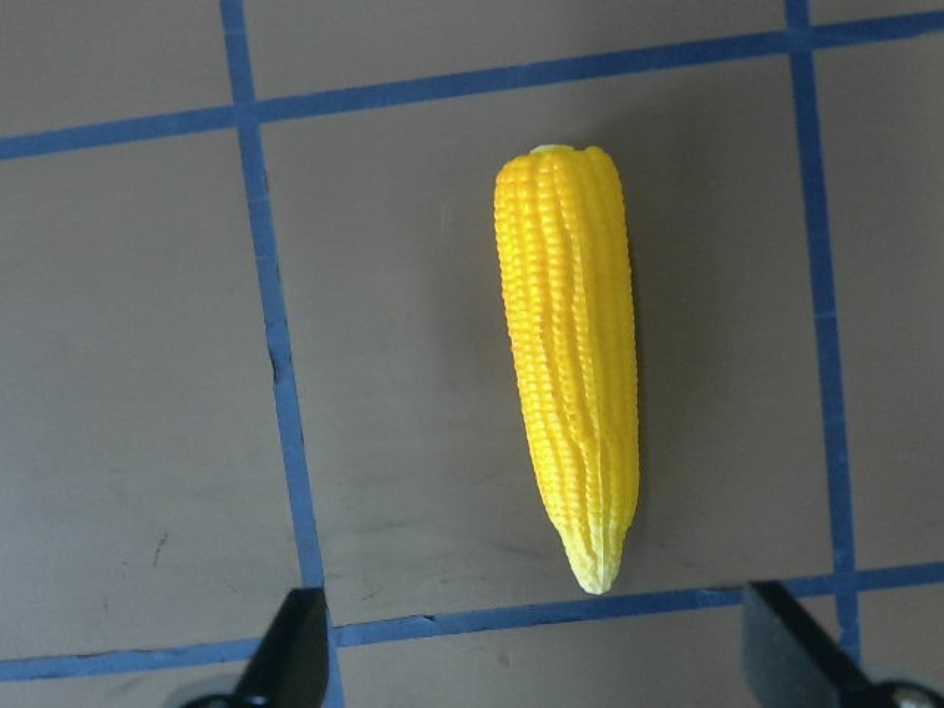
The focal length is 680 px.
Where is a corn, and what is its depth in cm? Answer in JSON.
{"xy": [558, 192], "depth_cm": 25.8}
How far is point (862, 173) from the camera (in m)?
0.29
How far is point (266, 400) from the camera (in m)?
0.31
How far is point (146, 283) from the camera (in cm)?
30.5
